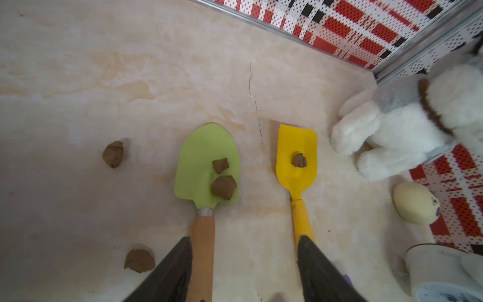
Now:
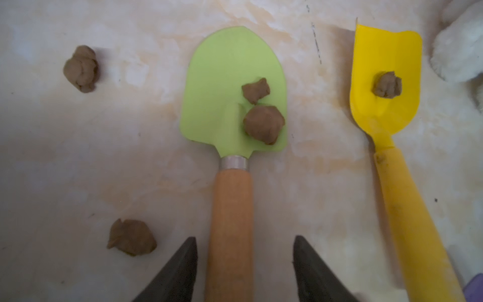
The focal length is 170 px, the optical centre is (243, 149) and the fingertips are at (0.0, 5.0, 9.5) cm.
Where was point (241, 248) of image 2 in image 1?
[208, 261]
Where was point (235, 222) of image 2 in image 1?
[205, 248]
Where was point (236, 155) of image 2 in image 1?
[206, 208]
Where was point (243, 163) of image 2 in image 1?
[210, 212]
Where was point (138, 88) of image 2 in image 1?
[147, 164]
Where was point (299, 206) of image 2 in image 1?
[244, 238]
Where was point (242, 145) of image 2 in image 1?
[210, 200]
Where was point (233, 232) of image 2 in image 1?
[203, 254]
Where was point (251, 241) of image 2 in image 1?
[213, 259]
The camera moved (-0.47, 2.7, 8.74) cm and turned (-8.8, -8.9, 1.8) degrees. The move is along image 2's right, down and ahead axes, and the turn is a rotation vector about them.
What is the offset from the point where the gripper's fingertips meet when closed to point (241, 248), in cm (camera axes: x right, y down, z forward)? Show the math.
Same point in image 1: (208, 261)
Lens distortion: small, but non-square pixels can throw off triangulation
Depth ~ 8.2 cm
Right of the camera ~ -0.1 cm
Down from the camera ~ 4.5 cm
From the fingertips = (right, down, depth) - fingertips = (-0.1, 4.5, 8.2) - (0.0, 5.0, 9.5) = (-0.1, -0.5, -1.3) cm
Would closing now pinch that exact spot? maybe
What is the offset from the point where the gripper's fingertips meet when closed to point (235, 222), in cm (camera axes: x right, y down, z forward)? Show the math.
Same point in image 1: (205, 248)
Lens distortion: small
With the camera's turn undone = (205, 248) rotated by (8.8, 8.9, -1.8) degrees = (236, 215)
Parallax in y = 215 - 222 = -7 px, too small to triangulate
Depth ~ 8.7 cm
Right of the camera ~ -0.4 cm
Down from the camera ~ 3.5 cm
From the fingertips = (right, down, depth) - fingertips = (-0.4, 3.5, 8.7) - (0.0, 5.0, 9.5) = (-0.4, -1.5, -0.8) cm
Would closing now pinch that exact spot? maybe
